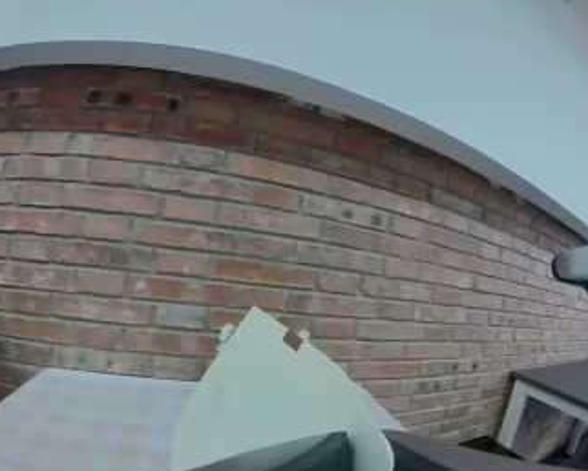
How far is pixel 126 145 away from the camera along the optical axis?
594 mm

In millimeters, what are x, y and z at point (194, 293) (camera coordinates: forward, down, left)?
(601, 121, 223)

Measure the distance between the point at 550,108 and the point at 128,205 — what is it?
4.475 feet

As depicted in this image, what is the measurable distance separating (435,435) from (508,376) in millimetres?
426

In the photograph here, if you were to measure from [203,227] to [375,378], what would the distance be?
1.967ft

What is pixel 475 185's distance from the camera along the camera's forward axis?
805 mm

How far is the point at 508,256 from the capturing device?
832mm

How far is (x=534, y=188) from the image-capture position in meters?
0.71

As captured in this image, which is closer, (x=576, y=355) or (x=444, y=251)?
(x=444, y=251)

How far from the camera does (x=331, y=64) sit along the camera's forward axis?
0.55 m

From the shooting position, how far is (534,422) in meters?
0.79

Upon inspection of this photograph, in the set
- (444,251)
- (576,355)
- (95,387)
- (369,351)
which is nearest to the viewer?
(95,387)

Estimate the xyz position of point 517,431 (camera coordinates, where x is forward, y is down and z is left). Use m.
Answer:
(0.752, 0.822, -0.969)

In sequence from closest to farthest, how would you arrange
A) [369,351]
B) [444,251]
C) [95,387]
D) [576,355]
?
[95,387], [369,351], [444,251], [576,355]

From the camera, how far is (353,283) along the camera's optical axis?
68.5 centimetres

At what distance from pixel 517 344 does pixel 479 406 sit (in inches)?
12.22

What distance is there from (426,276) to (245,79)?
0.68m

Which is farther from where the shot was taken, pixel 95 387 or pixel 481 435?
pixel 481 435

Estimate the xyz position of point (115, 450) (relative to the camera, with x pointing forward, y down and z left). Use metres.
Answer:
(0.312, 0.301, 0.289)

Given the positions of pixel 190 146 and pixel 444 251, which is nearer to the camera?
pixel 190 146

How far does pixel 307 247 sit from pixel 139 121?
48.3cm

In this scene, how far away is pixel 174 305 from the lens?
1.931ft

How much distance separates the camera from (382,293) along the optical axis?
702 mm
